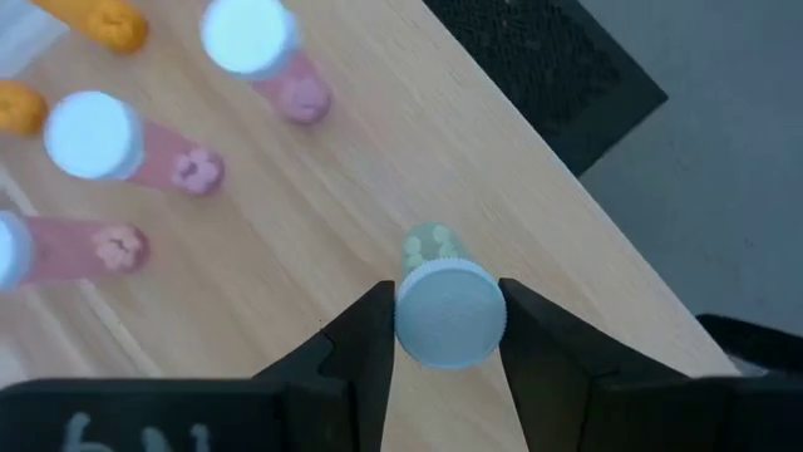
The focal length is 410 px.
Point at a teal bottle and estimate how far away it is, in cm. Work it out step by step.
Position in the image: (449, 308)
Edge pixels: (397, 295), (501, 295)
Span in the image = 501 − 397 = 104 px
Actual span ≈ 2.4 cm
Distance = focal length × actual span ÷ span in the image = 410 × 2.4 ÷ 104 = 9.5 cm
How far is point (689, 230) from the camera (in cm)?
115.9
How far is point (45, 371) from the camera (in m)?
0.181
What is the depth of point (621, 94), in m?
0.585
